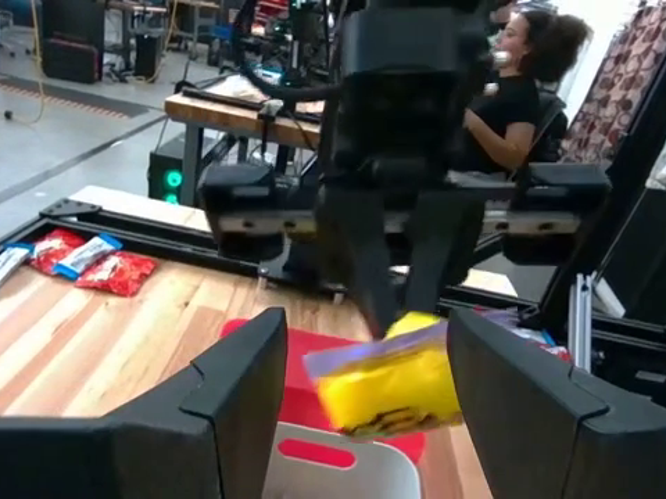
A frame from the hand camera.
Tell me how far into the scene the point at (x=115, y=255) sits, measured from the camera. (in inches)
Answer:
approx. 23.6 in
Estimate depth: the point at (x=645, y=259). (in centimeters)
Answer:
approx. 229.6 cm
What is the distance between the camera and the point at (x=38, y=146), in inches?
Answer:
approx. 123.3 in
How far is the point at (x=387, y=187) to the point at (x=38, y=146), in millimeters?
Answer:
approx. 3671 mm
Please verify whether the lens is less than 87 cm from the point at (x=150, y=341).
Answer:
yep
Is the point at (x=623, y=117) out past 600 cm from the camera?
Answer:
nope
